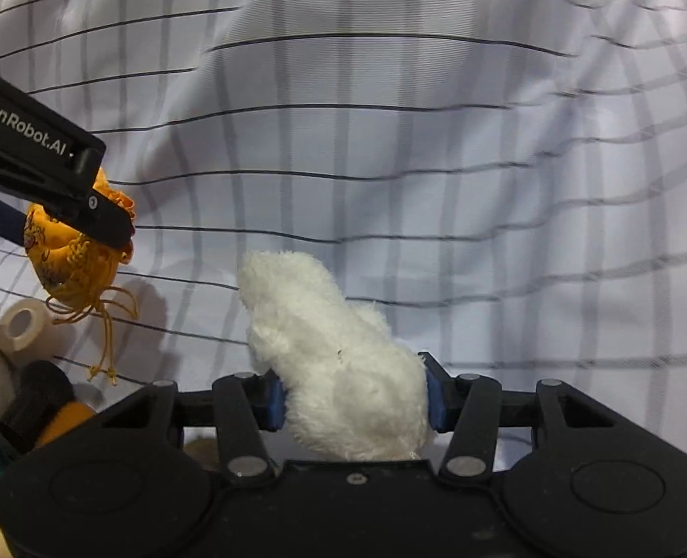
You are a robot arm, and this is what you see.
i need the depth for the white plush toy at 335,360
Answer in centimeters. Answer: 11.2 centimeters.
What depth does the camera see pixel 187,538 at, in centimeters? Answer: 3.9 centimeters.
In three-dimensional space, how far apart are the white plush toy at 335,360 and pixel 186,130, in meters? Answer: 0.166 meters.
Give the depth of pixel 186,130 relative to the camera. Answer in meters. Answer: 0.194 meters.
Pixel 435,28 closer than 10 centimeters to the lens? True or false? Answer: False.
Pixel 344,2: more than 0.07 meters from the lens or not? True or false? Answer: True.
